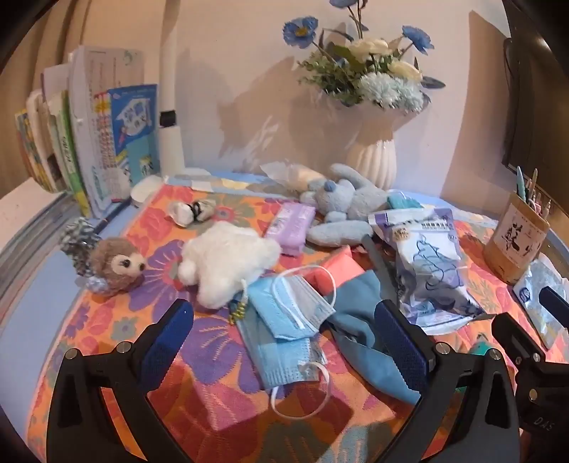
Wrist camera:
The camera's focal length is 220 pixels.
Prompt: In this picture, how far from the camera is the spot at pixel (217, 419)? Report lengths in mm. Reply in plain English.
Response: The depth of the spot at pixel (217, 419) is 98 millimetres.

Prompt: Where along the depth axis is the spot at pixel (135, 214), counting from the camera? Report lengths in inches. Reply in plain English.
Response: In camera coordinates, the spot at pixel (135, 214) has a depth of 9.8 inches.

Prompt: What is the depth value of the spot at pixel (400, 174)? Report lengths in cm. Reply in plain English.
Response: The spot at pixel (400, 174) has a depth from the camera of 42.0 centimetres.

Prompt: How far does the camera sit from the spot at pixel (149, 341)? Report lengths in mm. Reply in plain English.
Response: The estimated depth of the spot at pixel (149, 341) from the camera is 67 millimetres.

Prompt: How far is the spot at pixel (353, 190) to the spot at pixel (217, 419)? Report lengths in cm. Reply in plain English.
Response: The estimated distance from the spot at pixel (217, 419) to the spot at pixel (353, 190) is 28.6 centimetres.

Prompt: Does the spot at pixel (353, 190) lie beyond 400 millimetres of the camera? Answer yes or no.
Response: no

